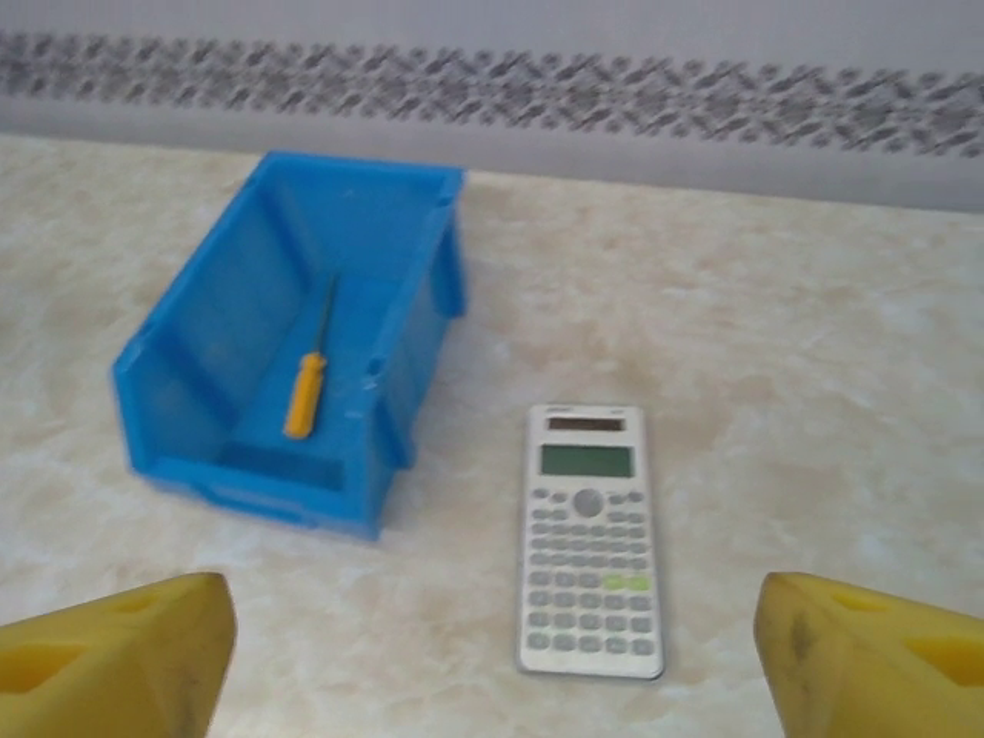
Query: Would the centre of the photo get closer to the bright blue rectangular plastic bin at column 203, row 377 if the bright blue rectangular plastic bin at column 203, row 377 were nudged slightly leftward?
Result: no
Query: Going by the picture, should the bright blue rectangular plastic bin at column 203, row 377 be shifted right or left to make it more off-centre?
Result: left
